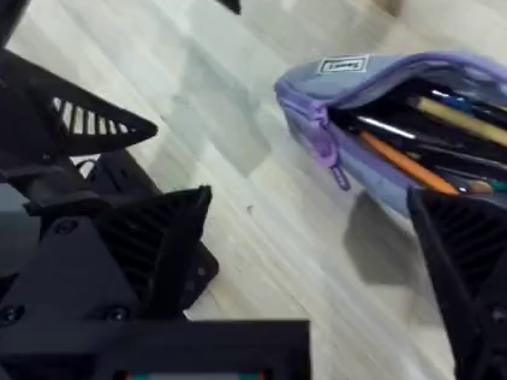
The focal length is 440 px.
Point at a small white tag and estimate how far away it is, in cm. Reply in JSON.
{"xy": [335, 65], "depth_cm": 34.3}
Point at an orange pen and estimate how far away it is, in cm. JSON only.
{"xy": [412, 168], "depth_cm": 30.5}
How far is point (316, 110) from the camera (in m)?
0.298
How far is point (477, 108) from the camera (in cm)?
32.0
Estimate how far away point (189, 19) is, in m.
0.476
